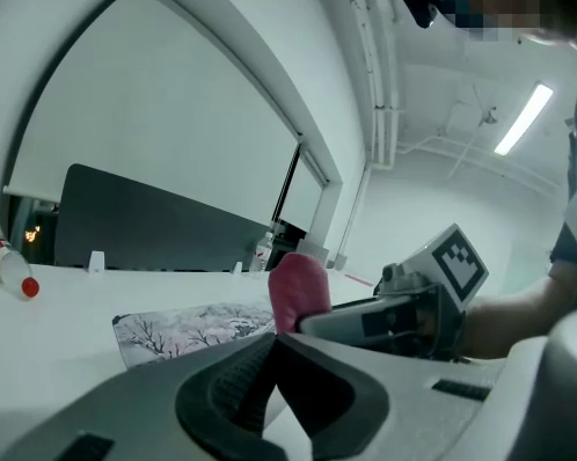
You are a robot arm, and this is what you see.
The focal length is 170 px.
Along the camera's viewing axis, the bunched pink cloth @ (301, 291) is 15.6cm out.
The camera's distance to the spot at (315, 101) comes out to 105.3cm.
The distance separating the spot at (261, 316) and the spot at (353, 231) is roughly 283.0cm.
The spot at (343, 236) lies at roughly 282.6cm from the camera.
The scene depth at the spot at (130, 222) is 34.9cm.
